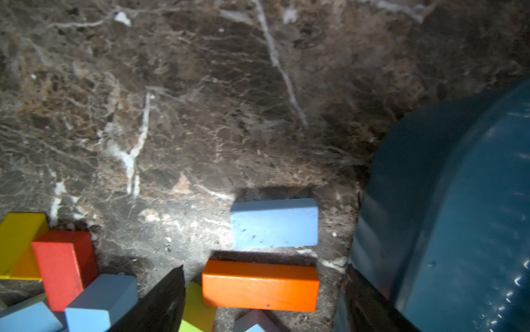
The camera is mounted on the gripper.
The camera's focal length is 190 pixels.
gripper-frame offset to the long orange block @ <259, 286>? Report lengths in inches. Return JSON. Count right and down and forward as positive. -> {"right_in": -0.1, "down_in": 1.9, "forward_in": 1.1}
Quick one: lateral offset from the jaws to the short blue bar @ <274, 224>? Report lengths in inches. Return JSON. Positive means right. -> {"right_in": 0.3}
How far must you still advance to be level with the short blue bar @ <274, 224>? Report lengths in inches. Return JSON. -> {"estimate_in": 1.5}
